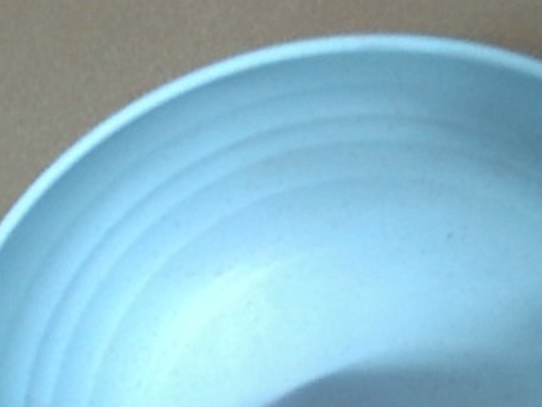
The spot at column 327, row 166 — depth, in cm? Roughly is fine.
Approximately 18cm.
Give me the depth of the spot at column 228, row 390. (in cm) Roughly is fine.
That's 19cm.
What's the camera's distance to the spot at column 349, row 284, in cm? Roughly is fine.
18cm or so.
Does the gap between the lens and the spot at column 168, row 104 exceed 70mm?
Yes
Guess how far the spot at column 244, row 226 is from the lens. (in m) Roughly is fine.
It's 0.18m away.
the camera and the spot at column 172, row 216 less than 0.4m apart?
Yes
